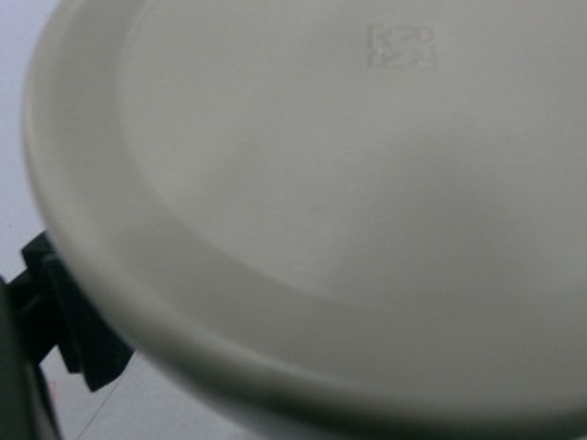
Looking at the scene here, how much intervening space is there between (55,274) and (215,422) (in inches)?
4.75

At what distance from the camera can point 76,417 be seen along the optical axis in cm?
17.2

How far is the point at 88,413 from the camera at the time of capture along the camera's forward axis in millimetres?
172

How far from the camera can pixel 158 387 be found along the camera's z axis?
175 millimetres

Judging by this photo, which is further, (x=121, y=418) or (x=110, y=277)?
(x=121, y=418)

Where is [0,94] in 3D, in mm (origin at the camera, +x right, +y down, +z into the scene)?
(-177, -76, 259)

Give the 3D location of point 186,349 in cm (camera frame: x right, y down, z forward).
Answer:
(-1.8, 2.2, 6.9)

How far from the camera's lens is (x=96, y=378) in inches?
3.12

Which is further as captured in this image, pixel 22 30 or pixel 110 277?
pixel 22 30

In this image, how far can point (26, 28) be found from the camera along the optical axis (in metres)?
0.287

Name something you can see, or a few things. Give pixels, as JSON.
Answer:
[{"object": "lid", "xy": [384, 184]}]

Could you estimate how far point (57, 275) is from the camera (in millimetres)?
73

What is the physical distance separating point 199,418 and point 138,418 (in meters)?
0.025

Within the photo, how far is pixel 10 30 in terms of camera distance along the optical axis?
0.287 m

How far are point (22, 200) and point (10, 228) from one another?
1.6 centimetres

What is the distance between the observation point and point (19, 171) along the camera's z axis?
0.231 metres
